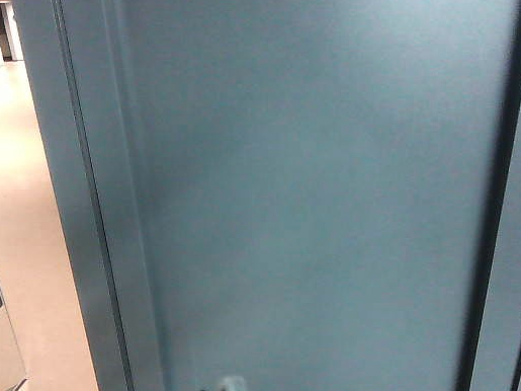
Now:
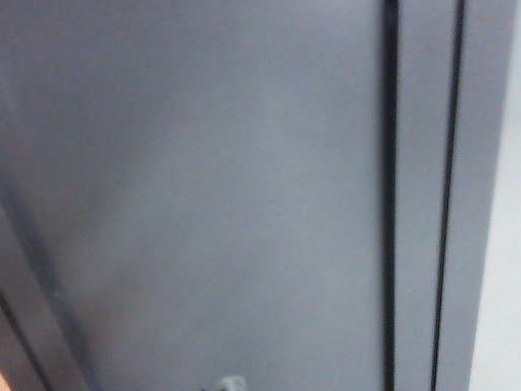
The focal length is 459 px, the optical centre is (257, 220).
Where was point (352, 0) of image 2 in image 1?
[436, 390]
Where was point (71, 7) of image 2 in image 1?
[253, 368]
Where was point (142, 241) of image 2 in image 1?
out of view
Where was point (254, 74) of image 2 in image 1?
out of view
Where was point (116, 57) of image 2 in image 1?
out of view
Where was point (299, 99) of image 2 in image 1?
out of view
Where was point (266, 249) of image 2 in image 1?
out of view
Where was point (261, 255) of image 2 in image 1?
out of view
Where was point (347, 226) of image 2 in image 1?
out of view
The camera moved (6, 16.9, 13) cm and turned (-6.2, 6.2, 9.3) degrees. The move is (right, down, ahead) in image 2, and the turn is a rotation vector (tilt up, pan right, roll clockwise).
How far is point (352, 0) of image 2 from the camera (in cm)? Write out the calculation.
Same point in image 1: (436, 390)
Lens distortion: small
Without the rotation = (436, 390) rotated by (6.2, -6.2, -9.3) degrees = (396, 306)
Disparity in y = 306 − 0 = 306 px
Pixels from centre = 306 − 220 = 86 px
Depth = (focal length × move down − pixels from centre × move ahead) ÷ disparity = (459 × 16.9 − 86 × 13) ÷ 306 = (7757.1 − 1118) ÷ 306 = 6639.1 ÷ 306 = 21.7 cm
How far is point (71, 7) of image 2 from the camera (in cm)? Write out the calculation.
Same point in image 1: (253, 368)
Lens distortion: small
Without the rotation = (253, 368) rotated by (6.2, -6.2, -9.3) degrees = (224, 318)
Disparity in y = 318 − 7 = 311 px
Pixels from centre = 318 − 220 = 98 px
Depth = (focal length × move down − pixels from centre × move ahead) ÷ disparity = (459 × 16.9 − 98 × 13) ÷ 311 = (7757.1 − 1274) ÷ 311 = 6483.1 ÷ 311 = 20.8 cm
